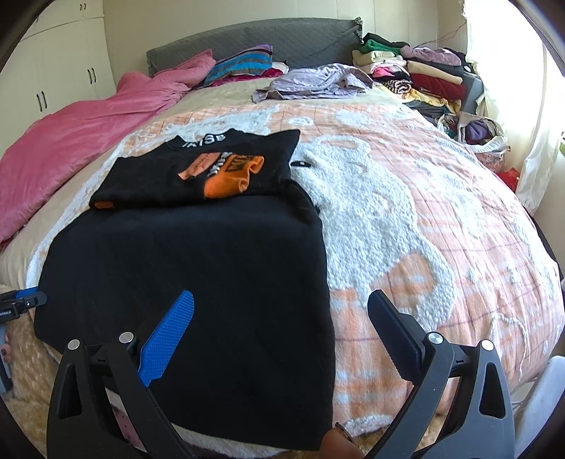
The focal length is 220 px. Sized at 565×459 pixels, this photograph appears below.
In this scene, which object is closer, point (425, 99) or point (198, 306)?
point (198, 306)

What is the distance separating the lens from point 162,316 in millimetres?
80

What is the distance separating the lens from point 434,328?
0.13 m

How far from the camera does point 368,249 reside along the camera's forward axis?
0.19 metres

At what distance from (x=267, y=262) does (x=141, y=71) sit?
2784 mm

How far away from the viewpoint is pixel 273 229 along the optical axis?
0.19 m

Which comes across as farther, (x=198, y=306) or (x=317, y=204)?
(x=317, y=204)

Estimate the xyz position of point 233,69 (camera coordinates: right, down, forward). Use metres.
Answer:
(-0.376, -1.284, 1.337)

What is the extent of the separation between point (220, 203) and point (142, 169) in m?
0.21

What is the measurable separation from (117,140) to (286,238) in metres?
0.94

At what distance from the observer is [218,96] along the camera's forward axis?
0.91m

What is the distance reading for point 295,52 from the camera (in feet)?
4.72

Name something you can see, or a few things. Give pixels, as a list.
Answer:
- pink quilt [81,141]
- grey quilted headboard [254,38]

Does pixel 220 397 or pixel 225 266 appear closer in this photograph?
pixel 220 397

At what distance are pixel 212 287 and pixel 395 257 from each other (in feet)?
0.53

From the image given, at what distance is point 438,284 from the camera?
150 millimetres

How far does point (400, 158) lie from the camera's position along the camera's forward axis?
0.31 meters

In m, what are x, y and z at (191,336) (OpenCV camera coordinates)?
(-0.070, 0.082, 0.145)
